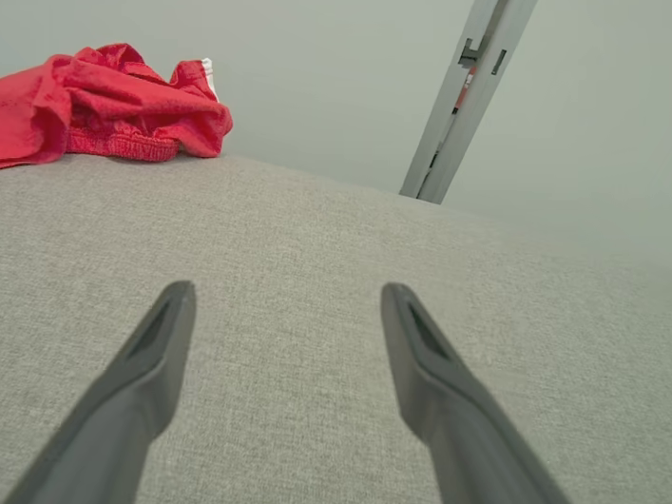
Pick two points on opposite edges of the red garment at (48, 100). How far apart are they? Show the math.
Actual size ≈ 7.9 cm
Edge pixels: (45, 61), (54, 159)
Size in pixels = √((54 − 45)² + (159 − 61)²) = 98 px
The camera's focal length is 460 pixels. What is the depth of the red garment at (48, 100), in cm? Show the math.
Distance = focal length × actual size / size in pixels = 460 × 7.9 / 98 = 37.1 cm
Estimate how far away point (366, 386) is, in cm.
23.6
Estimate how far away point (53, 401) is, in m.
0.20
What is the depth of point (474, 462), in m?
0.07
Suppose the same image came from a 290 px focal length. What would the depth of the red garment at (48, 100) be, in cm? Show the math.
Distance = focal length × actual size / size in pixels = 290 × 7.9 / 98 = 23.4 cm
